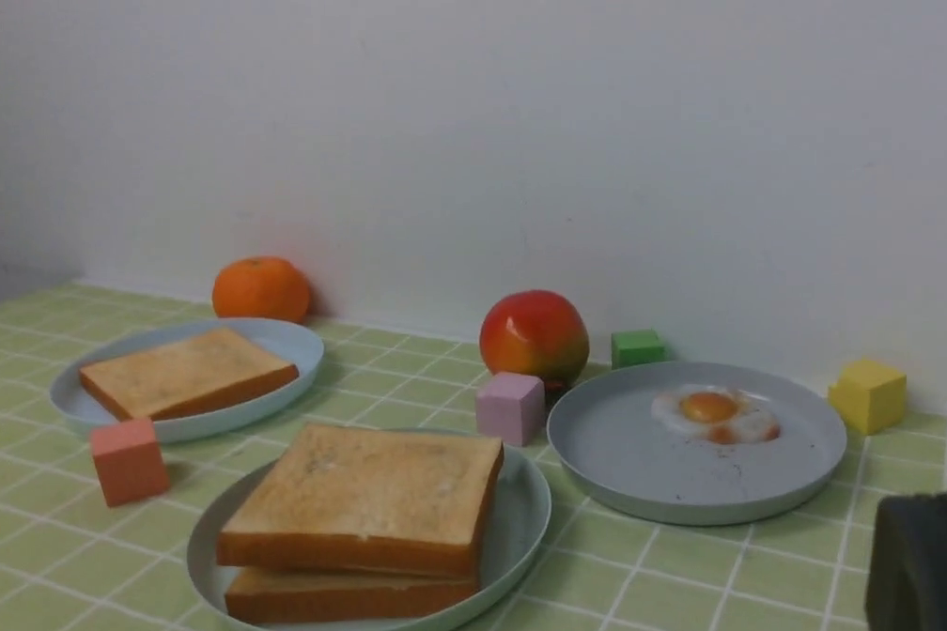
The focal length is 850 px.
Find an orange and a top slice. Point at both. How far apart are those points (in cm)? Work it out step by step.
Orange: at (260, 287), depth ≈ 72.9 cm
Top slice: at (194, 377), depth ≈ 60.8 cm
Offset in the image plane ≈ 7.3 cm
Depth offset = 72.9 - 60.8 = 12.1 cm
Total distance = √(offset in the image plane² + depth offset²) = √(7.3² + 12.1²) = 14.1 cm
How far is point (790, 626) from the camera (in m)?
0.400
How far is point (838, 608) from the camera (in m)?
0.411
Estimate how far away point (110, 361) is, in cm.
64.2
